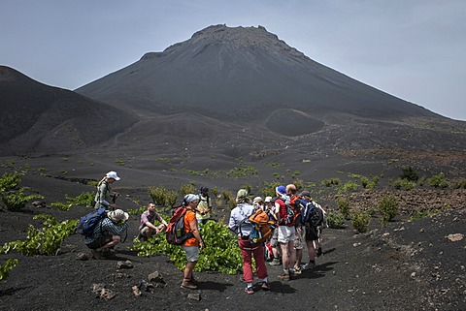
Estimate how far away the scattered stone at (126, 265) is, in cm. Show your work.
Edges: (116, 265), (133, 264)
Actual size ≈ 26.3 cm
Size in pixels = sqrt((133 - 116)^2 + (265 - 264)^2) = 17 px
Focal length ≈ 380 px
Depth = focal length * actual size / size in pixels = 380 * 26.3 / 17 = 587.9 cm
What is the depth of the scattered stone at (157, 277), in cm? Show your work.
Edges: (147, 279), (164, 281)
Actual size ≈ 25.6 cm
Size in pixels = sqrt((164 - 147)^2 + (281 - 279)^2) = 17 px
Depth = focal length * actual size / size in pixels = 380 * 25.6 / 17 = 572.2 cm
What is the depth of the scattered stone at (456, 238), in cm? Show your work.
Edges: (445, 237), (464, 235)
Actual size ≈ 27.1 cm
Size in pixels = sqrt((464 - 445)^2 + (237 - 235)^2) = 19 px
Depth = focal length * actual size / size in pixels = 380 * 27.1 / 19 = 542.0 cm
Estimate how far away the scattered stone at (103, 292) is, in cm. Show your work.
Edges: (91, 284), (112, 298)
Actual size ≈ 32.1 cm
Size in pixels = sqrt((112 - 91)^2 + (298 - 284)^2) = 25 px
Depth = focal length * actual size / size in pixels = 380 * 32.1 / 25 = 487.9 cm
